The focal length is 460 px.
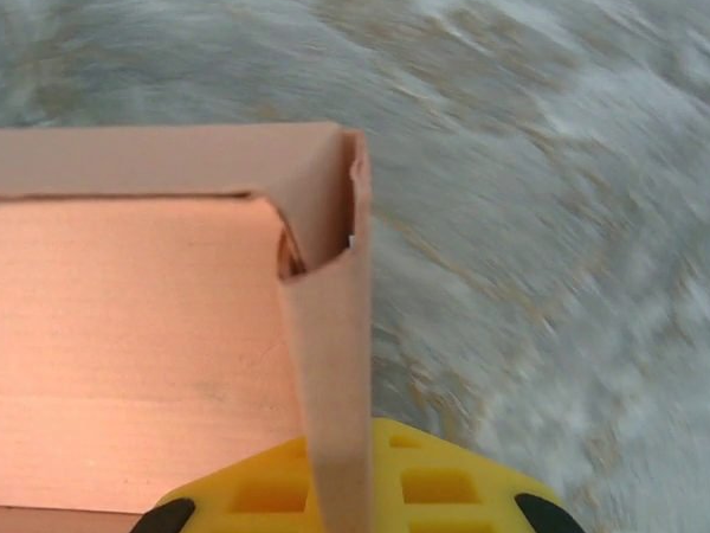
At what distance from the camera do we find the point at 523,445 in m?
0.15

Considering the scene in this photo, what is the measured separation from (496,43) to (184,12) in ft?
0.37

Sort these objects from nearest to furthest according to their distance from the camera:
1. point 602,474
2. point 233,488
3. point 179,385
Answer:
point 233,488 < point 179,385 < point 602,474

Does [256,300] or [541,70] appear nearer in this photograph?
[256,300]

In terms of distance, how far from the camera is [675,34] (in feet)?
0.54

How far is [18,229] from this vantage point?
0.08 m

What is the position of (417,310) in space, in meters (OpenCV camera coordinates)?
(0.021, 0.015, 0.155)

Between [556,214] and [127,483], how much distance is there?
15.1 centimetres

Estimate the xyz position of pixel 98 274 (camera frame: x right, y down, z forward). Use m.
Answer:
(-0.045, 0.001, 0.081)

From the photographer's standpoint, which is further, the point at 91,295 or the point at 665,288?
the point at 665,288

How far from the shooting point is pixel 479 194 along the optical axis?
0.16 metres

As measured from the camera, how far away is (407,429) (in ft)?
0.28

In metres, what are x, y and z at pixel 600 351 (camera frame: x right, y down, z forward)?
(0.081, 0.028, 0.153)

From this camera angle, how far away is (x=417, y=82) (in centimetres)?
16.3

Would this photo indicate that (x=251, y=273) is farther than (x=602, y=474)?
No

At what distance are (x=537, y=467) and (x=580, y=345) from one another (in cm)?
4.2

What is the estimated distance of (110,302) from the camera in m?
0.08

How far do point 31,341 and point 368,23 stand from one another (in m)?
0.14

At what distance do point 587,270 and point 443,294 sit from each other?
1.94 inches

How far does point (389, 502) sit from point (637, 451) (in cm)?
12.7

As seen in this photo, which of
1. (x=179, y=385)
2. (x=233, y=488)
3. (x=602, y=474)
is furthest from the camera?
(x=602, y=474)

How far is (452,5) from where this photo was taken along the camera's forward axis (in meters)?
0.17

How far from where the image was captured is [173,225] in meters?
0.07
